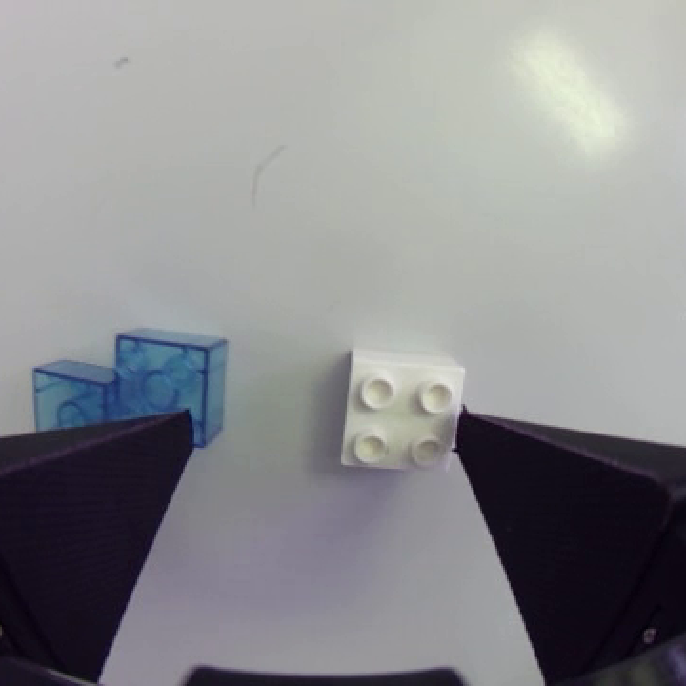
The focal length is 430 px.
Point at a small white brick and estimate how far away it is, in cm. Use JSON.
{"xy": [403, 408], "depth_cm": 12.1}
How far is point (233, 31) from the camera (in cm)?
13.0
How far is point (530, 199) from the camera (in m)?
0.126
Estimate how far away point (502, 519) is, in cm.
8.3
